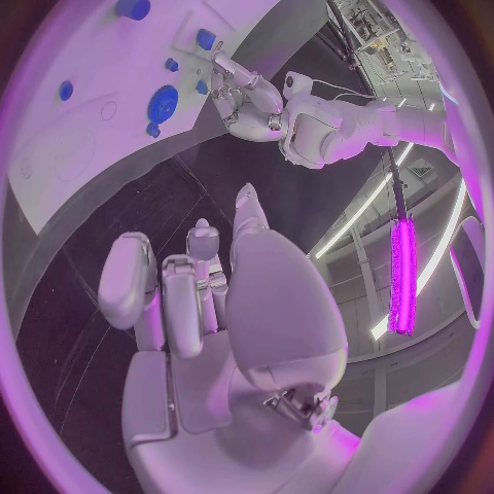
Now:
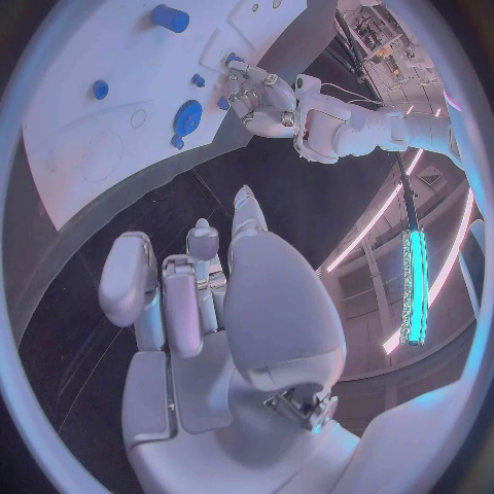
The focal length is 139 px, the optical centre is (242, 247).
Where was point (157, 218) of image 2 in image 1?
[142, 209]
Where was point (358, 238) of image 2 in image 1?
[347, 225]
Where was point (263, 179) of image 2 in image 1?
[250, 166]
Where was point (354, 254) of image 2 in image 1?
[343, 241]
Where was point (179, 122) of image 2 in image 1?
[153, 110]
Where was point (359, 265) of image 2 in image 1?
[348, 251]
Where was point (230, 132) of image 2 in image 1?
[212, 117]
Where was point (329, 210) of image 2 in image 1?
[317, 197]
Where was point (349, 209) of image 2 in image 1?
[337, 196]
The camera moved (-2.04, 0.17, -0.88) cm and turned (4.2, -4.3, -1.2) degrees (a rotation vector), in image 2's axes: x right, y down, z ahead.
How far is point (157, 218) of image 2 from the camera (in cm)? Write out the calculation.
In image 1: (142, 209)
Lens distortion: too large to triangulate
Estimated depth ~ 71.4 cm
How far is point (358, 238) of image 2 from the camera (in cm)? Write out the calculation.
In image 1: (347, 225)
Lens distortion: too large to triangulate
Estimated depth ~ 184.7 cm
